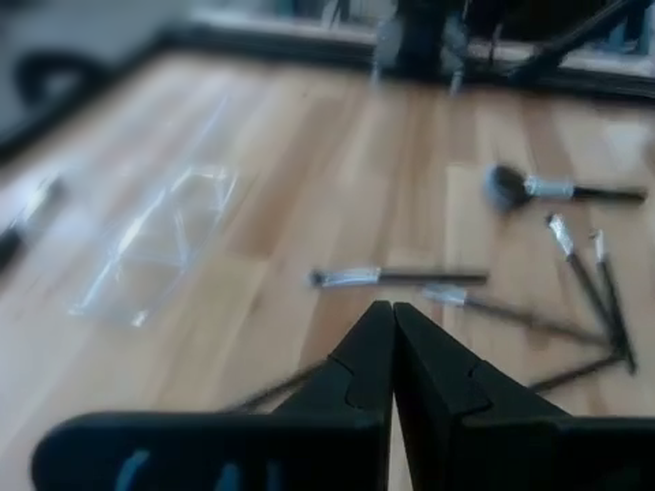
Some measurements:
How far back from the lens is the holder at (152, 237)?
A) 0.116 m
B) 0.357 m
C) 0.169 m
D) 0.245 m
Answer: B)
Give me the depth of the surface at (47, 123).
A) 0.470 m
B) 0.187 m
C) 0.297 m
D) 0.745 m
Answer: A)
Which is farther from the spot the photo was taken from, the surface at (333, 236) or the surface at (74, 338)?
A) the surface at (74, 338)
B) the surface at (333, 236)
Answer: B)
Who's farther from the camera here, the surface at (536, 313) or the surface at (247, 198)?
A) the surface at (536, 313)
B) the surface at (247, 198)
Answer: B)
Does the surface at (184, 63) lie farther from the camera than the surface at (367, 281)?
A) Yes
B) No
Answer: A)
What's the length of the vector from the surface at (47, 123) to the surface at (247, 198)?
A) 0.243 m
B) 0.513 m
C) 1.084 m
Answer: A)
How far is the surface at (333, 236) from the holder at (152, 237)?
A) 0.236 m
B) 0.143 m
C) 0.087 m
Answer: B)
